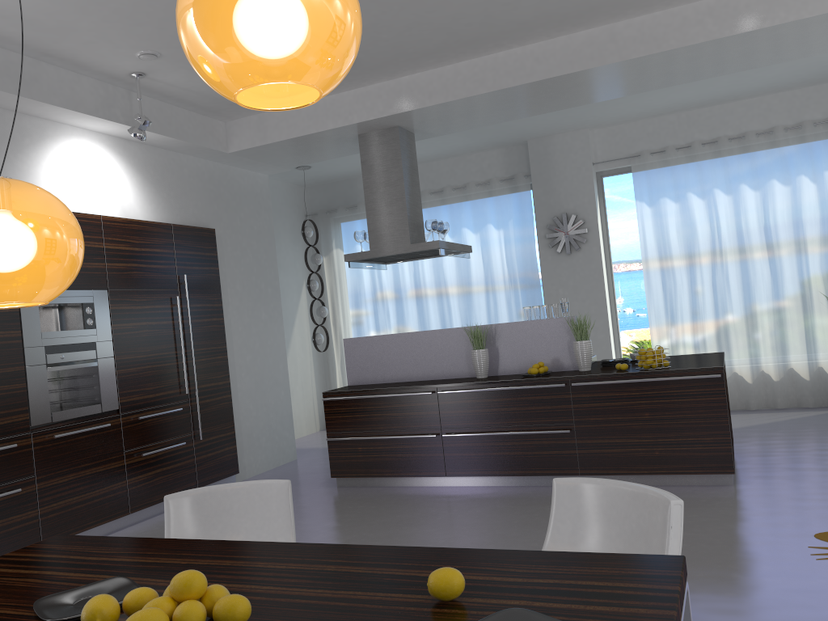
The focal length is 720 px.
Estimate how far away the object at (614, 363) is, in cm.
603.2
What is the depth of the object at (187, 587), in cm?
157.2
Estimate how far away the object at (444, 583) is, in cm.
155.1
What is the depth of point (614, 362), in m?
6.023
